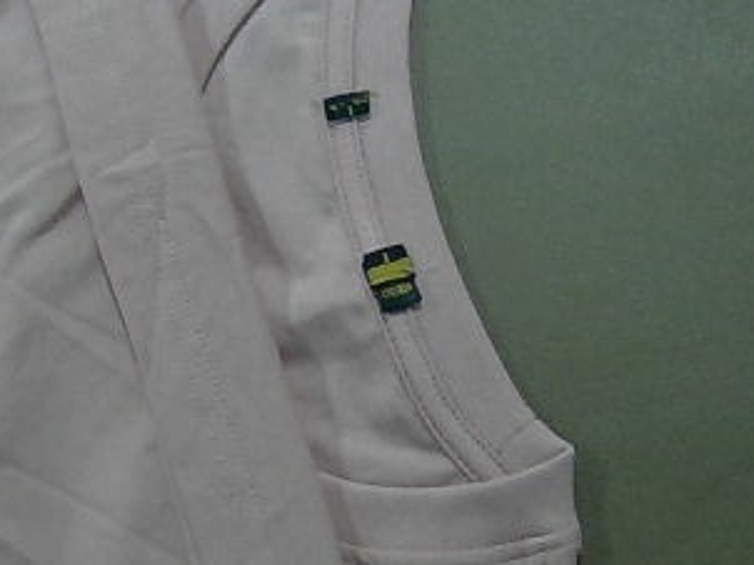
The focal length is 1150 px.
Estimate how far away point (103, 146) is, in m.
0.320
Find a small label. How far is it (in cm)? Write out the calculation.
Position in the image: (390, 273)
Edges: (382, 248), (402, 309)
Apparent size = sqrt((402 - 382)^2 + (309 - 248)^2) = 64 px
Actual size: about 1.7 cm
Depth = focal length * actual size / apparent size = 1150 * 1.7 / 64 = 30.5 cm
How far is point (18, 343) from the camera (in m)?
0.320
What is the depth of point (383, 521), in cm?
29.6
